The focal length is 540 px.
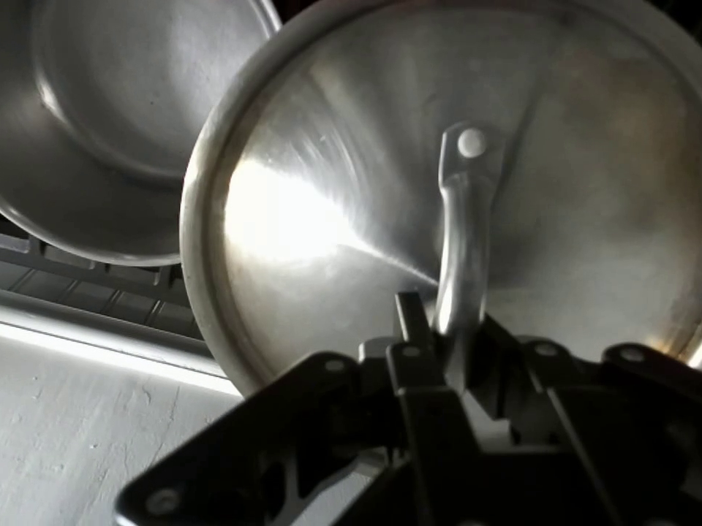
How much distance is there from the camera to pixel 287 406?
10.5 cm

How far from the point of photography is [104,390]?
470mm

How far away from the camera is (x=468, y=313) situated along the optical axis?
147mm

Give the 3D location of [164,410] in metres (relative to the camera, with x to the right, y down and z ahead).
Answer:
(-0.165, 0.132, 0.473)

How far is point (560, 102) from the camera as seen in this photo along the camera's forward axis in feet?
0.546

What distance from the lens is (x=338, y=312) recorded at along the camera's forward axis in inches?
7.44

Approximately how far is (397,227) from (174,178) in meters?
0.258

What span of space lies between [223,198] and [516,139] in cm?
10.0

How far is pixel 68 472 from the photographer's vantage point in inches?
15.68

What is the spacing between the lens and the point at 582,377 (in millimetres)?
117

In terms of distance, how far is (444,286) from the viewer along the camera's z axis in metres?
0.153

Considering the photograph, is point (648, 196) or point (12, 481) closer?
point (648, 196)

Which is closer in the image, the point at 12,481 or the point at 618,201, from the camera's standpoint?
the point at 618,201

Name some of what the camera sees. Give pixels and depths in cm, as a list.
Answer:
- arched handle (463, 240): 15.1 cm

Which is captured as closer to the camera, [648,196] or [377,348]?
[377,348]

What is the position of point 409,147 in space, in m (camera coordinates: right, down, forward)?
(0.019, -0.037, 0.170)

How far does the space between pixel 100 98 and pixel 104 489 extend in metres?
0.284

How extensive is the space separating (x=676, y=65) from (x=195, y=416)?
44.1 cm
